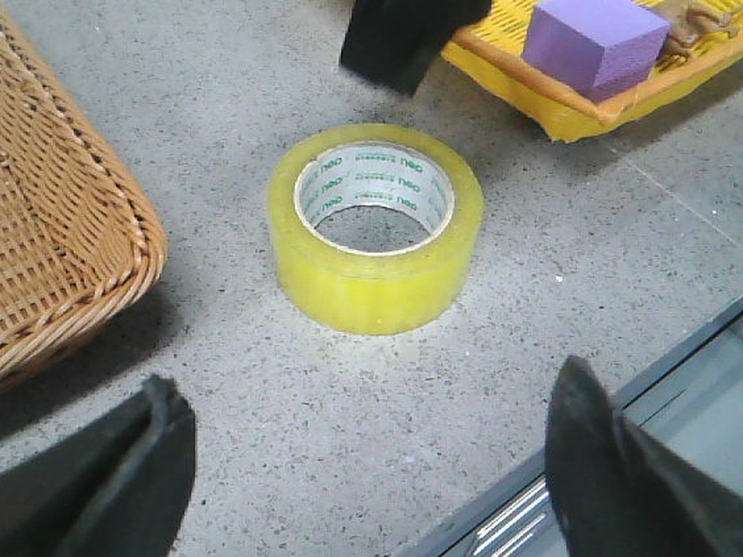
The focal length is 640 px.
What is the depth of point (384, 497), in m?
0.285
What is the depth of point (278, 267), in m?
0.339
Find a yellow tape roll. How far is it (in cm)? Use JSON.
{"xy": [394, 167], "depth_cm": 36.6}
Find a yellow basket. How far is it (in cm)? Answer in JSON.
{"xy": [485, 49], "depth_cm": 38.3}
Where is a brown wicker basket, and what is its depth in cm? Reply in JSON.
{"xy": [63, 236], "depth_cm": 34.2}
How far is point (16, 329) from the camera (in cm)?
24.9
